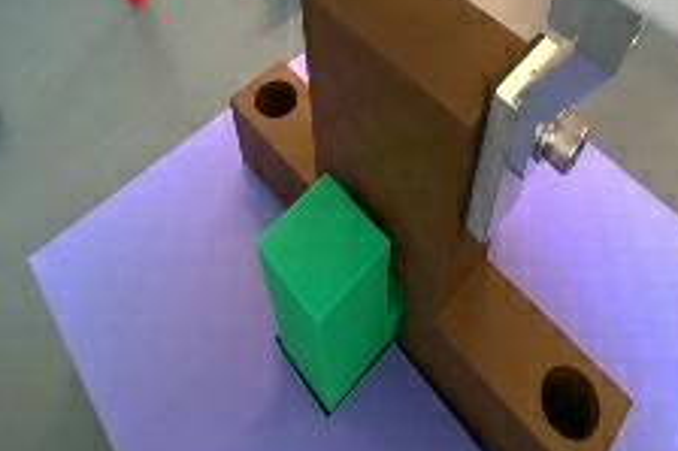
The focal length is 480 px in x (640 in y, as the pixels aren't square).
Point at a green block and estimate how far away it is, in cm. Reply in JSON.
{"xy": [325, 279], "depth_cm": 14.4}
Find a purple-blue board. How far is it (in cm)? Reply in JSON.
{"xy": [180, 346], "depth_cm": 19.0}
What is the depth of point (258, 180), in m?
0.23
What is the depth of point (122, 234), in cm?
21.3
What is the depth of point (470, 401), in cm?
17.8
